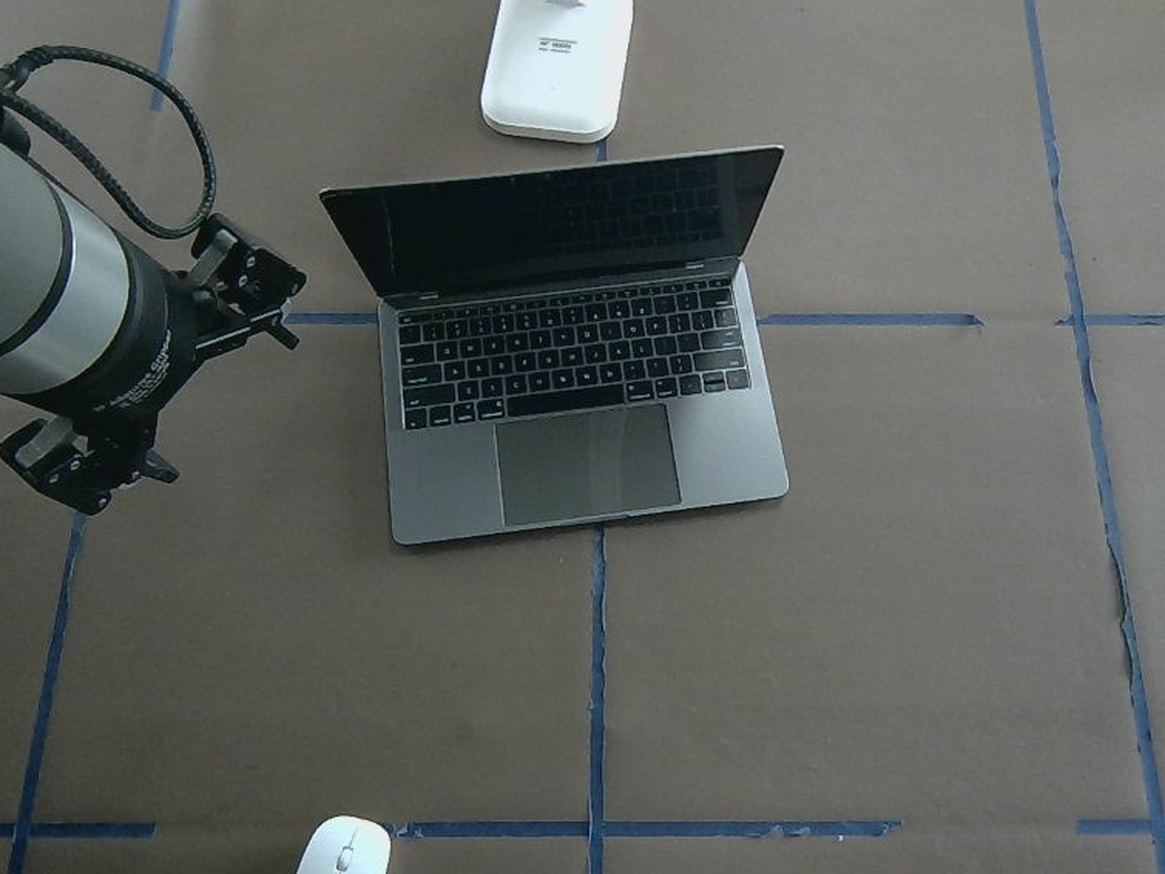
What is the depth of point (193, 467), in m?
0.852
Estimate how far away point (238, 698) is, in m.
0.788
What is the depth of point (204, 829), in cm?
75.5
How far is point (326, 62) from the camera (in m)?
0.985
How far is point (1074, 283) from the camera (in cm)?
91.1
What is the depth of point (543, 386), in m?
0.862
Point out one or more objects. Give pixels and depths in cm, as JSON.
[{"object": "grey laptop", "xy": [477, 283], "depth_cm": 89.5}, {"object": "white desk lamp", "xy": [556, 64], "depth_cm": 96.5}]
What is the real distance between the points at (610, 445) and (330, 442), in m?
0.222
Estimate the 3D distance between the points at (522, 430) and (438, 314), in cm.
12.6
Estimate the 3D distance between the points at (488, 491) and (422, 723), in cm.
17.8
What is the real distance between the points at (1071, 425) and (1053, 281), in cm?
13.2
